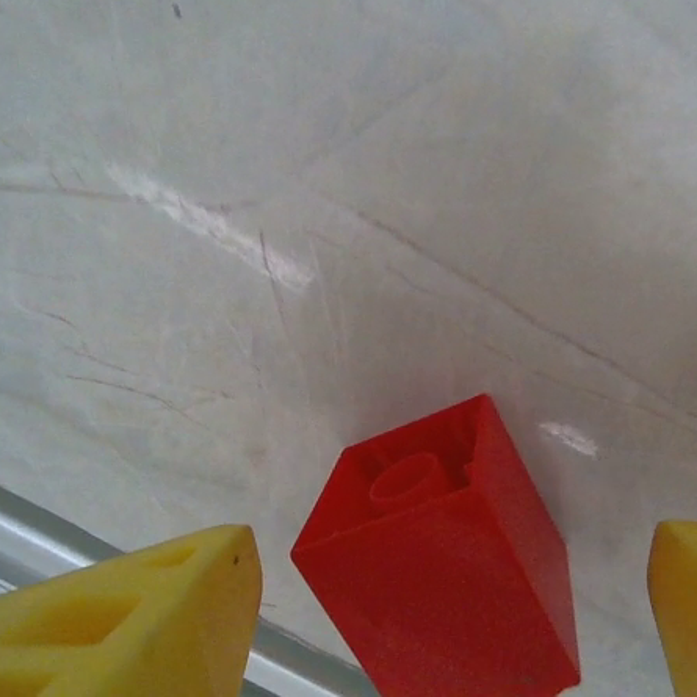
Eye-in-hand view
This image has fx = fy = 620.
To shift a digital zoom from framing the red lego at pixel 442,547 to framing the metal rail at pixel 11,527, which horizontal direction must the view pan in the image, right or left?
Answer: Left
If a sheet slid horizontally across the camera's lens and covered the red lego at pixel 442,547 before the metal rail at pixel 11,527, which side did it come in from, right or left?
Answer: Right
Would a student be correct in claiming the camera is closer to the metal rail at pixel 11,527 than to the red lego at pixel 442,547?
Answer: No
